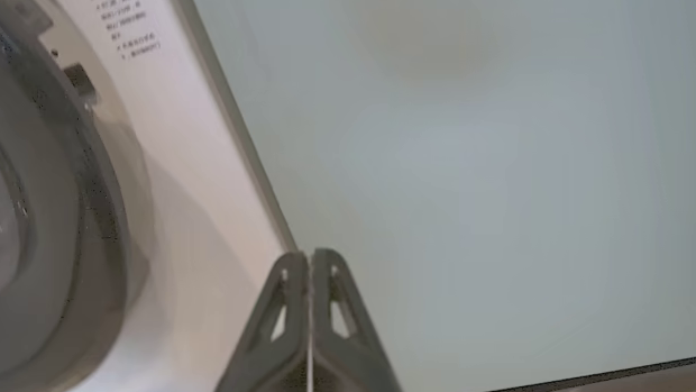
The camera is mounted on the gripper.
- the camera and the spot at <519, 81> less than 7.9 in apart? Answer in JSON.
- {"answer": false}
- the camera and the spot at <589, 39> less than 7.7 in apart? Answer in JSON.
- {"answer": false}
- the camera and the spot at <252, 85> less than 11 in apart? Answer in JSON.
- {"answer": false}
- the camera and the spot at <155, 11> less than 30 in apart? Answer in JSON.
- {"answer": true}
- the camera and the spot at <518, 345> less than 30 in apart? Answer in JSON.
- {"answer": true}
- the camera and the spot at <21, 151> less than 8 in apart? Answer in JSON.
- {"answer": false}
